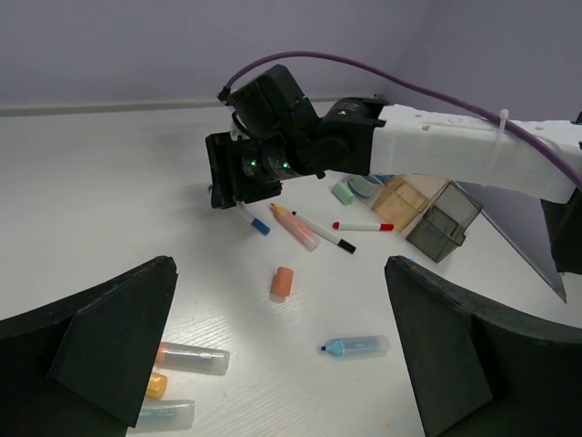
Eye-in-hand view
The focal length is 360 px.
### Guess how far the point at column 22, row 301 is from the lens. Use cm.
38.0 centimetres

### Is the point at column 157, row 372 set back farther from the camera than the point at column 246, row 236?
no

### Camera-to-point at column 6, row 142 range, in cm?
49.7 centimetres

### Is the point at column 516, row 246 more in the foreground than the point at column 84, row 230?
no

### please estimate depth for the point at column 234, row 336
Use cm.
43.5 centimetres

